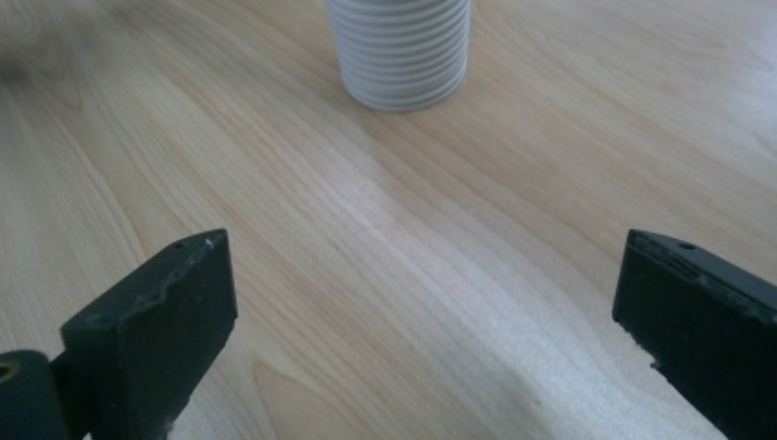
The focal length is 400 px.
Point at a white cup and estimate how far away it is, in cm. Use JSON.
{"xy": [400, 37], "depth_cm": 17.8}
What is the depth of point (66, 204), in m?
0.211
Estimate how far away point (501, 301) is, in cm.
16.0
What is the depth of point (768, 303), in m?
0.061
